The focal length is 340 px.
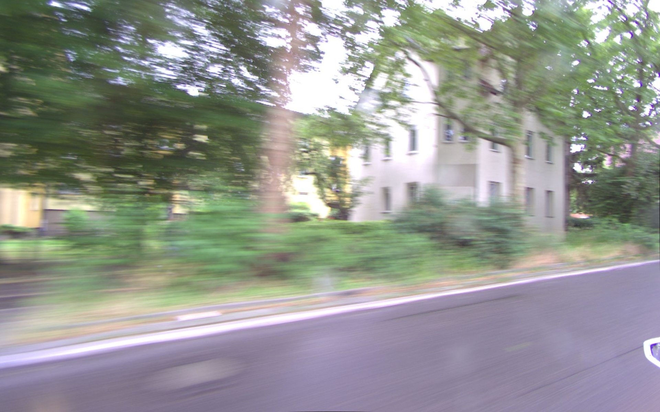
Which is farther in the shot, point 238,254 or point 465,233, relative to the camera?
point 465,233

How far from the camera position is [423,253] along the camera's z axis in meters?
7.33

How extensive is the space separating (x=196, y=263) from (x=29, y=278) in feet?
17.0

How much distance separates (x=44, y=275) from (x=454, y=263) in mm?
9931

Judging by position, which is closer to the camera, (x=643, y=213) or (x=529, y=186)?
(x=643, y=213)

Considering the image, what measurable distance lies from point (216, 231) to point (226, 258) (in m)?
0.52

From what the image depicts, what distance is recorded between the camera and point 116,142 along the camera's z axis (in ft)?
32.4

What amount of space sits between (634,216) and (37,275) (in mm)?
20316

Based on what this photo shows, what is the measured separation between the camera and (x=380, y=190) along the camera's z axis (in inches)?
840

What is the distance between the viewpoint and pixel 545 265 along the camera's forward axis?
8646 mm

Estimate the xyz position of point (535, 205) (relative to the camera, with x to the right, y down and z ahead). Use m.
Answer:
(11.98, -0.19, 19.98)

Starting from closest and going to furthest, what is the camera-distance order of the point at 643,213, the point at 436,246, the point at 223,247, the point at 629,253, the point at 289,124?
the point at 223,247 < the point at 289,124 < the point at 436,246 < the point at 629,253 < the point at 643,213

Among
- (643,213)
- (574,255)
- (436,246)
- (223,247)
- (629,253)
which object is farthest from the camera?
(643,213)

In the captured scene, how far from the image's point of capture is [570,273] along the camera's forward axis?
8141 millimetres

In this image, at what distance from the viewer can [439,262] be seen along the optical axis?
23.6ft

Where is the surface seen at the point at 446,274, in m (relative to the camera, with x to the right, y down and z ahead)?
(2.30, 1.28, 6.82)

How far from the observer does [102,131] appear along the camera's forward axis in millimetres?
10119

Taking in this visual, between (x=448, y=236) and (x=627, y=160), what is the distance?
11924 mm

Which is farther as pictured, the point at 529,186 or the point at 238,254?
the point at 529,186

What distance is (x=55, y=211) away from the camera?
90.7 ft

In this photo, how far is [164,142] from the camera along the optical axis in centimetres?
1214

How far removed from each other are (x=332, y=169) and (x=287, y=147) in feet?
45.7

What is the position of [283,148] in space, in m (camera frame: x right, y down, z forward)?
(-0.91, -1.07, 6.24)
